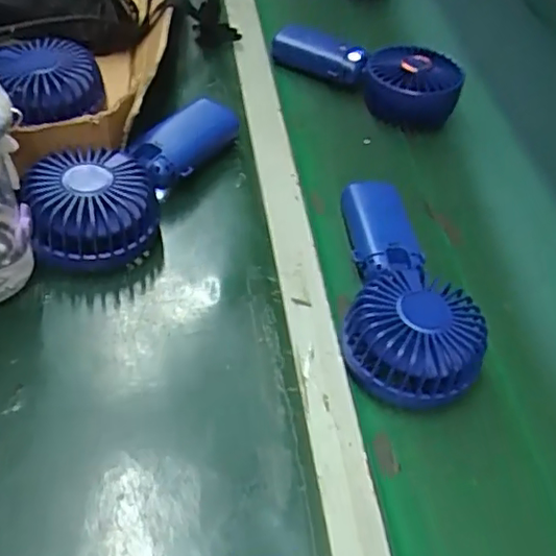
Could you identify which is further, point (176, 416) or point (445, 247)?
point (445, 247)

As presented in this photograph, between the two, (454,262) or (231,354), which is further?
(454,262)

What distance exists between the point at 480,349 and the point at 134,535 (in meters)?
0.224

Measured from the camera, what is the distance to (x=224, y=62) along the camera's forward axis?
58.5 centimetres

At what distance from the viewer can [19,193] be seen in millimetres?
391

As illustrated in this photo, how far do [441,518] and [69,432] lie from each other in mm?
213

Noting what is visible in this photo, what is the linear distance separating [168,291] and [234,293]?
1.70 inches

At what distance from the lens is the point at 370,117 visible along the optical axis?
584 millimetres

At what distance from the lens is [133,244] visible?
41.5 cm

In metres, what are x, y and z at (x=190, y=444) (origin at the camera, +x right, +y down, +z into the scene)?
(-0.049, 0.093, 0.356)

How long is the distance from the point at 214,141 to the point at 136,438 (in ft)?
0.785

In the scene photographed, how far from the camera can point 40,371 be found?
0.373 m

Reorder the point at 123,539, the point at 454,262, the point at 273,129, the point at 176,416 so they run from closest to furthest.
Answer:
the point at 123,539 < the point at 176,416 < the point at 454,262 < the point at 273,129

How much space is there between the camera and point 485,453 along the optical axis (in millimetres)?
380

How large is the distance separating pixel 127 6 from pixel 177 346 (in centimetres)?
35.3

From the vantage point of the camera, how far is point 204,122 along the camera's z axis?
489 mm

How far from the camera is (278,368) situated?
383mm

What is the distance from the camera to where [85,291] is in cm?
42.1

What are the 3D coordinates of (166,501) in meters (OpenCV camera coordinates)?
(-0.058, 0.117, 0.333)

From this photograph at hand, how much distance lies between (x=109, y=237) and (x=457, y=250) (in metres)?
0.259

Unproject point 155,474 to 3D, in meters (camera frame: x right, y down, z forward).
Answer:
(-0.066, 0.106, 0.344)

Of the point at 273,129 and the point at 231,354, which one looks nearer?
the point at 231,354

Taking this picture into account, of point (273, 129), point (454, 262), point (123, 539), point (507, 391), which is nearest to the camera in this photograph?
point (123, 539)
